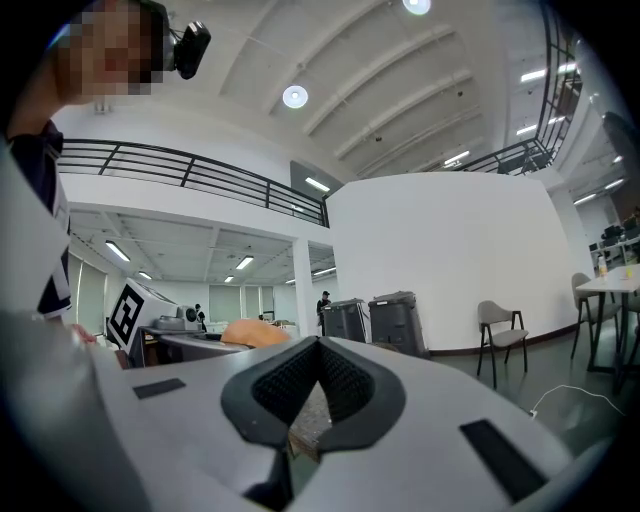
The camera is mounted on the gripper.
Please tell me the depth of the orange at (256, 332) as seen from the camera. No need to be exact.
approximately 0.12 m

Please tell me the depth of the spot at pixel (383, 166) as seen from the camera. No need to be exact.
approximately 5.33 m

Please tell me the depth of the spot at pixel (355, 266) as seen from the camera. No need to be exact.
approximately 2.92 m

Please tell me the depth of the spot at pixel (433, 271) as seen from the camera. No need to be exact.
approximately 1.89 m

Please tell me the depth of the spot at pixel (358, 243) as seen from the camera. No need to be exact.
approximately 2.91 m

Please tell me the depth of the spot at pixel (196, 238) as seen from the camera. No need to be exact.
approximately 2.46 m

